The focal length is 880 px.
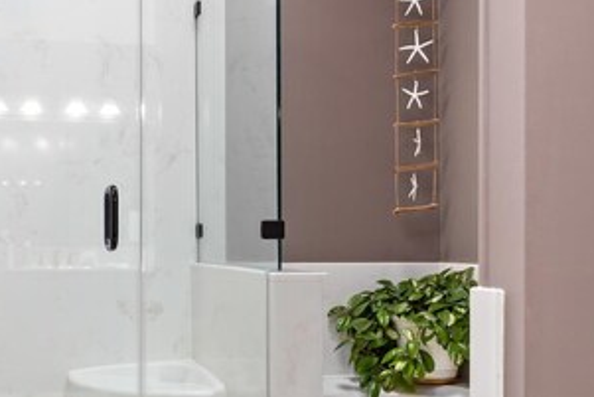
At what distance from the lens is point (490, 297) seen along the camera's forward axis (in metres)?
1.63

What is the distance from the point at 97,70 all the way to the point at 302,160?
1.01 meters

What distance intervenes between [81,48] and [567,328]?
5.35 feet

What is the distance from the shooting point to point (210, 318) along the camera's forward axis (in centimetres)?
262

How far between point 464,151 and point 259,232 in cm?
101

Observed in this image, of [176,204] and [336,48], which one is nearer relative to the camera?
[176,204]

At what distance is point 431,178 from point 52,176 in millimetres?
1553

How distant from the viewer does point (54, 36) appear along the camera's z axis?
2581 mm

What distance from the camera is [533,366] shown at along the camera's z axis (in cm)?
157

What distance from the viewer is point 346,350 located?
3168mm

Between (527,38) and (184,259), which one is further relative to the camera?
(184,259)

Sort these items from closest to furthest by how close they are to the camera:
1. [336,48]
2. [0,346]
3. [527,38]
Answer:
1. [527,38]
2. [0,346]
3. [336,48]

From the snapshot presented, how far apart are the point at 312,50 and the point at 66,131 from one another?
118cm

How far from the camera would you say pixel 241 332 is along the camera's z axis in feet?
8.53

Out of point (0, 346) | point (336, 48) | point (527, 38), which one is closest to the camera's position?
point (527, 38)

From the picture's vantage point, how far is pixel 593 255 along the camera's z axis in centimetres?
163

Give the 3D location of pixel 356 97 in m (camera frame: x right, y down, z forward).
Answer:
(0.22, -0.38, 3.45)

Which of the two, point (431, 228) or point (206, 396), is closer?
point (206, 396)

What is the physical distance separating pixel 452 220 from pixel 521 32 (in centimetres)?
184

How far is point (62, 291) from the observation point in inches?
100

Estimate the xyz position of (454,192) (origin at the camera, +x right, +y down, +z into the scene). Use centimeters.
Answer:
(58, -2, 339)

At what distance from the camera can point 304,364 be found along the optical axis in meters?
2.54

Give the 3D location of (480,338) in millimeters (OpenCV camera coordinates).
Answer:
(333, 259, 1655)
